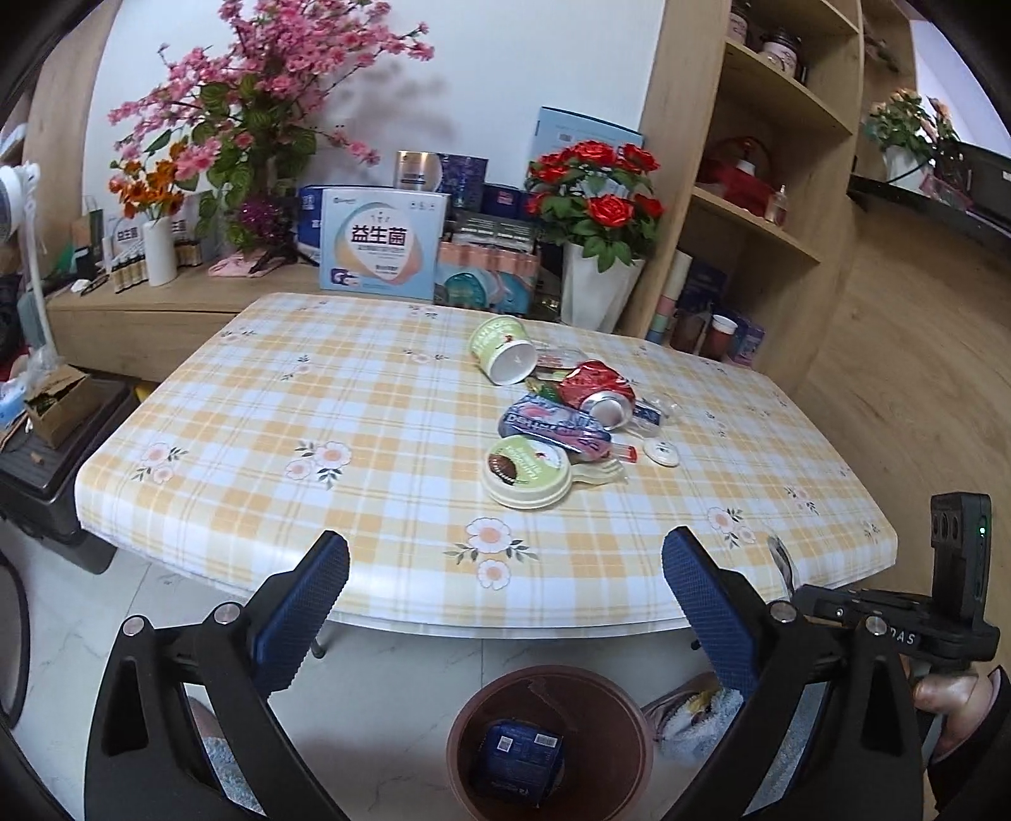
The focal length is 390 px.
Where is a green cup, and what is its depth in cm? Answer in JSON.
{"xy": [503, 348], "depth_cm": 47.9}
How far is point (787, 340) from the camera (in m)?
0.80
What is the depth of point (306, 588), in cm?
7.9
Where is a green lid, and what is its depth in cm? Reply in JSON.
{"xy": [525, 471], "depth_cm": 36.0}
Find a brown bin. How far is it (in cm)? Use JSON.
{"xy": [550, 739], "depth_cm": 50.1}
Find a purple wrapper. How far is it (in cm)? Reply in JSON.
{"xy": [553, 427], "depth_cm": 42.2}
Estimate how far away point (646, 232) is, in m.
0.65
